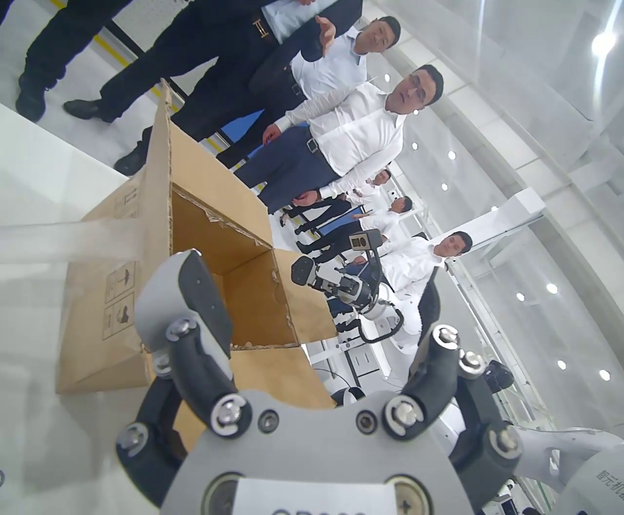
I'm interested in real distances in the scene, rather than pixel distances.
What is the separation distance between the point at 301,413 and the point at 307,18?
1.38 m

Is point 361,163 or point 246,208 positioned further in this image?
point 361,163

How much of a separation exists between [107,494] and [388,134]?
4.863 feet

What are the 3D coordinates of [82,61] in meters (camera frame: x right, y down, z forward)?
(-1.399, -1.177, 1.226)

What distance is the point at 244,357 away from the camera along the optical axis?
293 millimetres

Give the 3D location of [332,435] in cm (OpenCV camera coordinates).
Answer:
(0.4, 4.2, 5.4)

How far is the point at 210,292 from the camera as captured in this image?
0.343 ft

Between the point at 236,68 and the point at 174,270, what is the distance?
134.2 cm

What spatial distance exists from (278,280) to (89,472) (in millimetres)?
383

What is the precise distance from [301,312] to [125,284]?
33.1cm

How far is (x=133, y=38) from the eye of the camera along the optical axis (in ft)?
4.87

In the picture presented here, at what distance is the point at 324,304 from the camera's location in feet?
1.81

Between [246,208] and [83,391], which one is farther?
[246,208]

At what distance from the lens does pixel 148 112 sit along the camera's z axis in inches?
63.81

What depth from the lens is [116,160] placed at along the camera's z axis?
1.22 metres

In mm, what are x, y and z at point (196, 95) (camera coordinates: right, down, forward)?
(-614, -836, 1149)

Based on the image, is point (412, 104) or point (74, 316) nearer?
point (74, 316)

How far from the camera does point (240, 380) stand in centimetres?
26.0

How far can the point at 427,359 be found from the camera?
0.239 ft

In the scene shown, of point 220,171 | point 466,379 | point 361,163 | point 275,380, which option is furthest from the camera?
point 361,163

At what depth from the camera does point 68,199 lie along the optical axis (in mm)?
332

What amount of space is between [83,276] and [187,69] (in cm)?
128.5

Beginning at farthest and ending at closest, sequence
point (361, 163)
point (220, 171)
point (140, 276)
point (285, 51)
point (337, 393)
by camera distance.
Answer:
point (337, 393) → point (361, 163) → point (285, 51) → point (220, 171) → point (140, 276)
